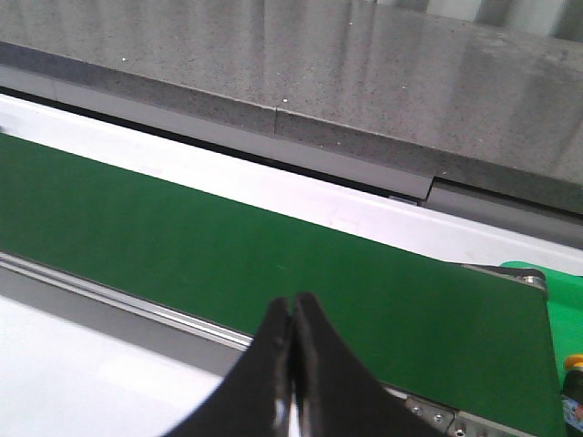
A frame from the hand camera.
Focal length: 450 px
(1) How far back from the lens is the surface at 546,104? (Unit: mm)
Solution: About 699 millimetres.
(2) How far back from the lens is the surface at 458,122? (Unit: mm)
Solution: About 619 millimetres.
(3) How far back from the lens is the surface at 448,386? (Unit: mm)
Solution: About 335 millimetres.
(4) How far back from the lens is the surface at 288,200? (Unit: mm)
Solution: About 594 millimetres.
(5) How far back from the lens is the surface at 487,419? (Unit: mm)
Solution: About 317 millimetres.
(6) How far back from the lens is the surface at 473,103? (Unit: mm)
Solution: About 673 millimetres.
